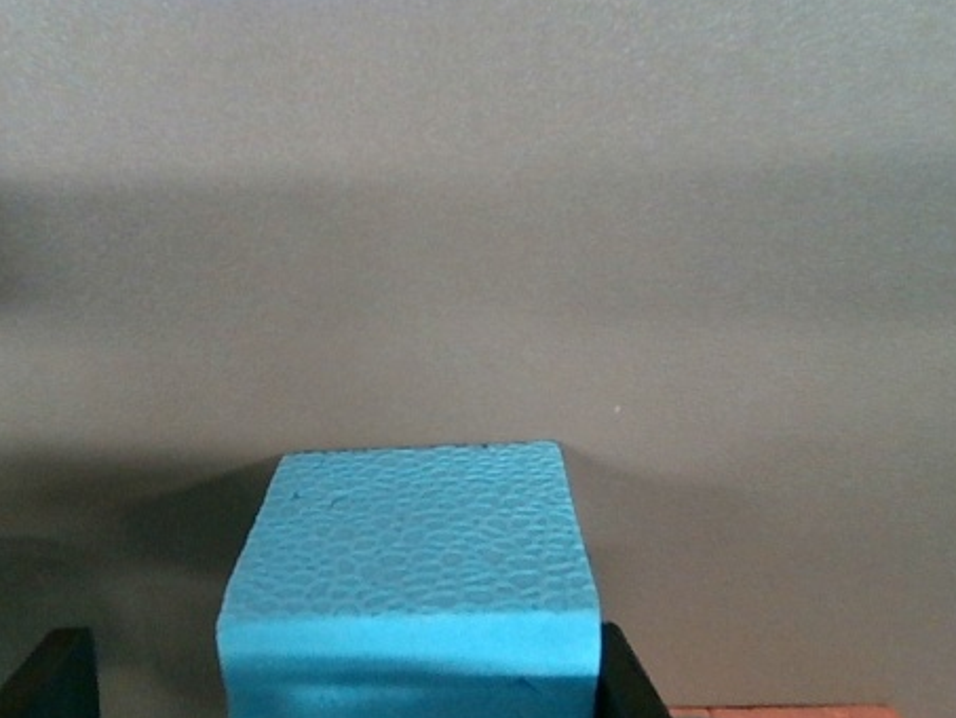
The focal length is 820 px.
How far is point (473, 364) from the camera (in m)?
0.170
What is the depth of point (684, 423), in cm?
17.0
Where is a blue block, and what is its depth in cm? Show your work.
Pixel: (410, 617)
Edge pixels: (220, 644), (598, 644)
Span in the image = 598 - 220 = 378 px
Physical span ≈ 5.6 cm
Depth = focal length × physical span / span in the image = 820 × 5.6 / 378 = 12.1 cm
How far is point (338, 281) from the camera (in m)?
0.166
